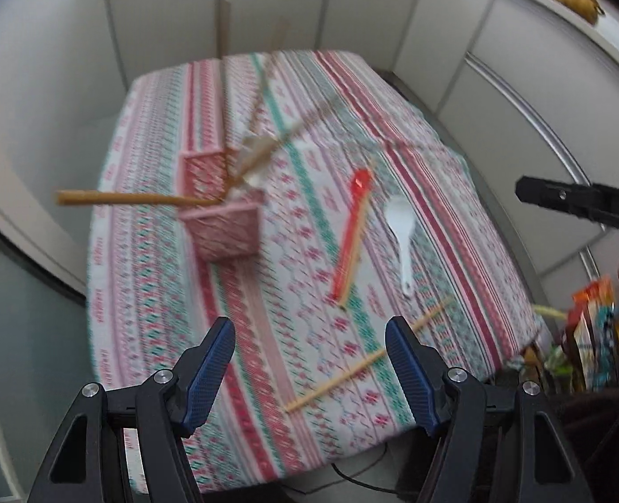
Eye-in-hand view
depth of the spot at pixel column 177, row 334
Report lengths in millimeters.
250mm
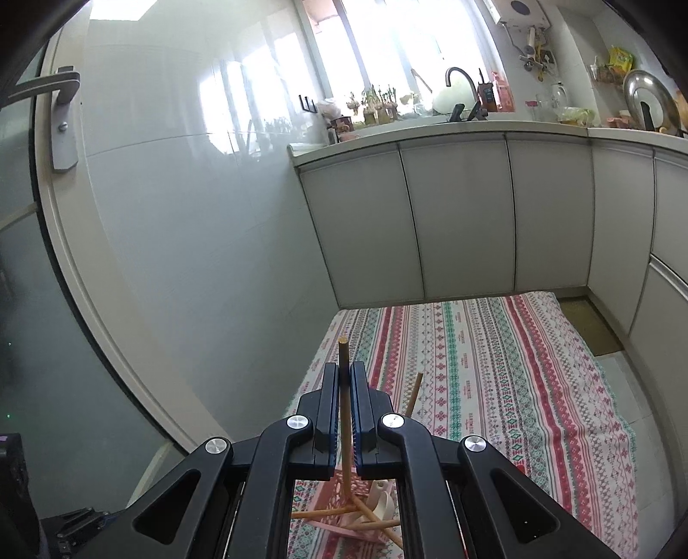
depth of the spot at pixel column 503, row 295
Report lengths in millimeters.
1003mm
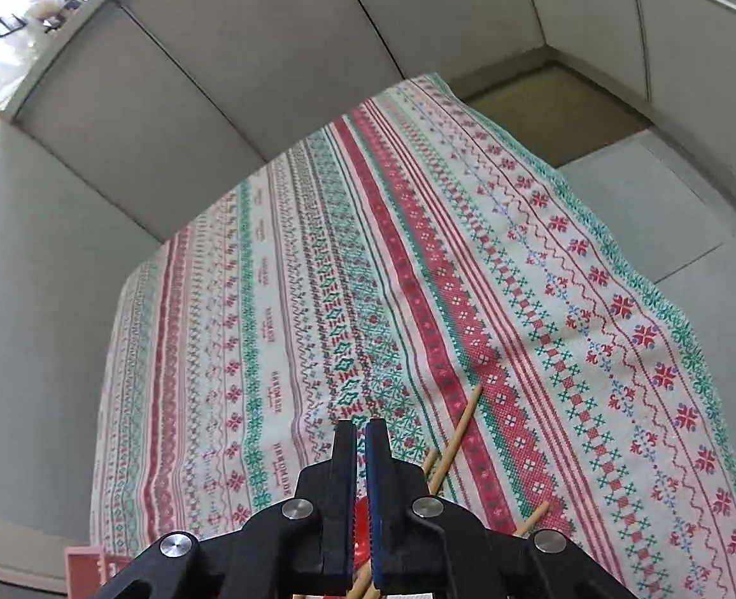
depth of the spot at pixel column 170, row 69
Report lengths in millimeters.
693mm
